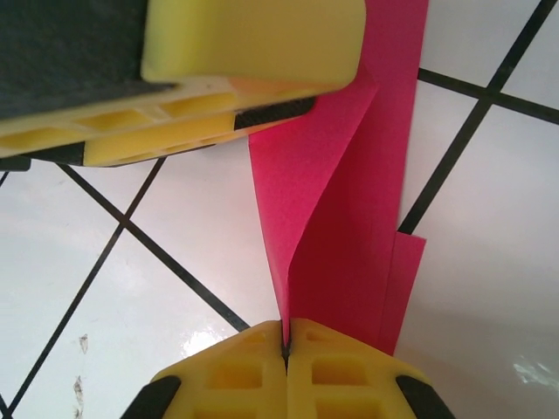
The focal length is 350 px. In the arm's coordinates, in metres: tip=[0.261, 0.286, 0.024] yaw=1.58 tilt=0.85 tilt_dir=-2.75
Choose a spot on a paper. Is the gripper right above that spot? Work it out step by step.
Paper: pixel (349, 217)
Where the gripper would land: (305, 337)
Gap right in the image ~ 0.017 m
Gap up in the image ~ 0.034 m
Image right, in the arm's axes = (cos(yaw), sin(yaw)) = (cos(1.58), sin(1.58)) = (-0.009, 1.000)
Image up, in the arm's axes = (-sin(yaw), cos(yaw)) = (-1.000, -0.009)
Move = gap right * image right + gap up * image up = 0.017 * (-0.009, 1.000) + 0.034 * (-1.000, -0.009) = (-0.034, 0.017) m
Goal = tip + move = (0.261, 0.286) + (-0.034, 0.017) = (0.227, 0.303) m
Distance to move = sqrt((-0.034)**2 + 0.017**2) = 0.038 m
Lined up (within 0.02 m)? 0.038 >= 0.02, so no
